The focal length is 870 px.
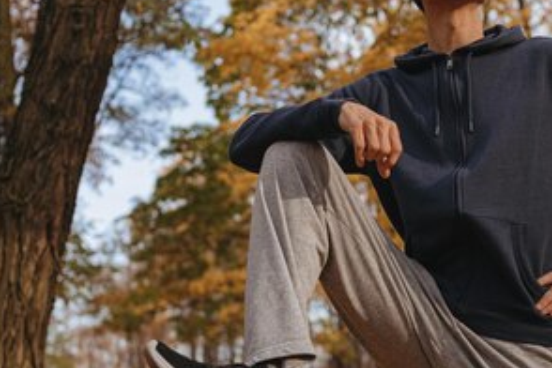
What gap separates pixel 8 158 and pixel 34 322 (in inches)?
35.3

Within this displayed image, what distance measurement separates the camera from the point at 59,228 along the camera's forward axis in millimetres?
4920

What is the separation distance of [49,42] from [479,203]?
11.0ft

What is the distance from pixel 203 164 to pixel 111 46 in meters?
12.8

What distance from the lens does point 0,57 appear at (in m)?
10.1

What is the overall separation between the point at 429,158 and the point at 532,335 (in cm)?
57

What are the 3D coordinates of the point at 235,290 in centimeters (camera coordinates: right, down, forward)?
(-72, 196, 1630)

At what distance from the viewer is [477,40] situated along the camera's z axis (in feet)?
8.39

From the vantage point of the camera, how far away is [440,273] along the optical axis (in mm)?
2351

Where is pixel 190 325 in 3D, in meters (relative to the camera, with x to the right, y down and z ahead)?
(-1.66, 2.81, 17.57)

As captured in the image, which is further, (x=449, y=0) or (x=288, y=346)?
(x=449, y=0)

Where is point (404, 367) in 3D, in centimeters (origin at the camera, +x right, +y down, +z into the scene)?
(35, 50, 236)

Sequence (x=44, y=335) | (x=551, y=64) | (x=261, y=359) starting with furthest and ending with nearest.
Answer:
(x=44, y=335) → (x=551, y=64) → (x=261, y=359)

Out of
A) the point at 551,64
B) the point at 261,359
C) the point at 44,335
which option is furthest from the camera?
the point at 44,335

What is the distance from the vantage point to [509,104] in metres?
2.39

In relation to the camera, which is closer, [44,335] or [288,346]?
[288,346]

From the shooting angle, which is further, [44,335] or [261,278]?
[44,335]

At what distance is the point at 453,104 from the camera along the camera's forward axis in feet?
8.08

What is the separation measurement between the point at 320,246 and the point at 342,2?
11.4 meters

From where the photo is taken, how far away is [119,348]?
40679 millimetres

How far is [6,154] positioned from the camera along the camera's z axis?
16.4ft

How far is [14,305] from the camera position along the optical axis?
475 cm

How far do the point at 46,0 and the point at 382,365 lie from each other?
3.41m
